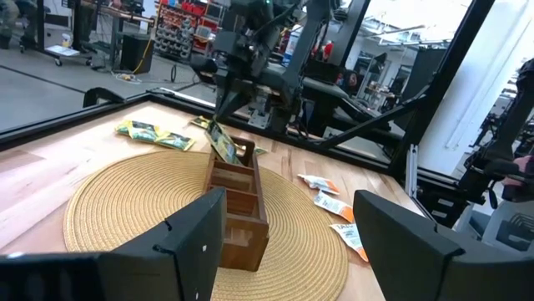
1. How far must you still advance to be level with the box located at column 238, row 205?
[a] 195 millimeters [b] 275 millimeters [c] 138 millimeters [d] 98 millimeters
a
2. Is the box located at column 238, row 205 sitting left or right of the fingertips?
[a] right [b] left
b
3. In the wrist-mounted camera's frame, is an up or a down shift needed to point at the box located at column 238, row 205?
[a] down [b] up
a
